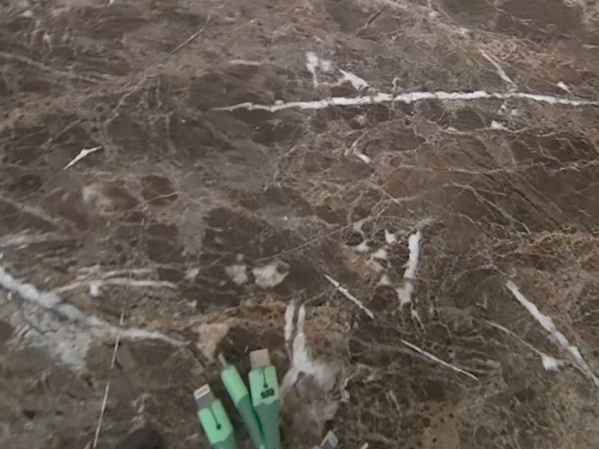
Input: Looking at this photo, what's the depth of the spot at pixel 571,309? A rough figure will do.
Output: 25 centimeters
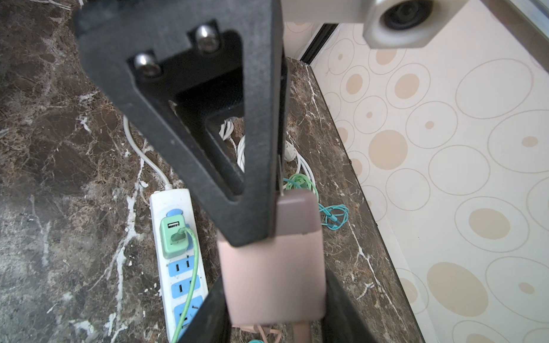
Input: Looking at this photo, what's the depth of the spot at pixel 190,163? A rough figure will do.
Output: 7 centimeters
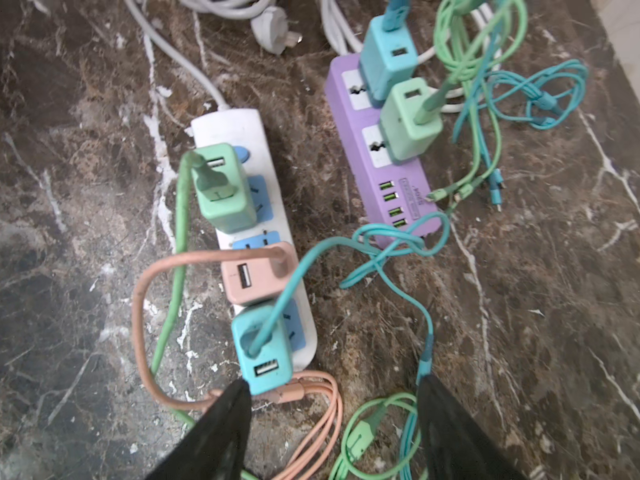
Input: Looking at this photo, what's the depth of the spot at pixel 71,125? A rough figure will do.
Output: 22 centimeters
